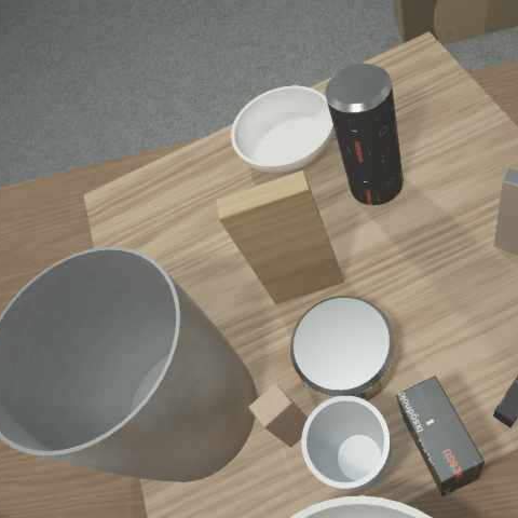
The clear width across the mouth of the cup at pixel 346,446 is 52 mm.
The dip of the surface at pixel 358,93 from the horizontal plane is 0 deg.
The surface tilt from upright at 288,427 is 0 deg.
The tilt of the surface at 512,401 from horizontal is 0 deg.
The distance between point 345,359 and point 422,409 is 86 mm.
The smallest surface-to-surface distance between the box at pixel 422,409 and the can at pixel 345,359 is 28 mm.
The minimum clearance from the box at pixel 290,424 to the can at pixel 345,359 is 16 mm.
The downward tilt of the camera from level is 55 deg.
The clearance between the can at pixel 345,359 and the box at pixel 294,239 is 26 mm.
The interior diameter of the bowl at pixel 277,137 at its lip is 106 mm.
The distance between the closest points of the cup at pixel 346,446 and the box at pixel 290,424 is 15 mm.
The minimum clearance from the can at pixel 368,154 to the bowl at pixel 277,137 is 37 mm.
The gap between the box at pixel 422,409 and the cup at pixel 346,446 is 14 mm.
